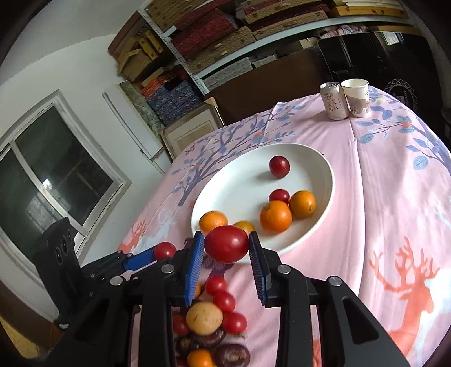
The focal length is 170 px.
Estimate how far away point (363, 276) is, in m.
0.129
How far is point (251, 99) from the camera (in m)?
1.110
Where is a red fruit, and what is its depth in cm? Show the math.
Position in the image: (279, 165)
Opposite edges: (271, 158), (287, 174)
Size in pixels = √((287 - 271)² + (174 - 158)²) = 23 px
Physical size ≈ 4.0 cm
Depth = focal length × physical size / size in pixels = 170 × 4.0 / 23 = 29.6 cm
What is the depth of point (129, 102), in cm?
129.7
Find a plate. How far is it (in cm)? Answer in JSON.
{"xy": [240, 189], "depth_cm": 35.5}
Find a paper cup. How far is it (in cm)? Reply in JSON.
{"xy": [356, 88], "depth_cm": 25.0}
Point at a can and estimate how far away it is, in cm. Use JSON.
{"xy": [331, 91], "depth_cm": 30.0}
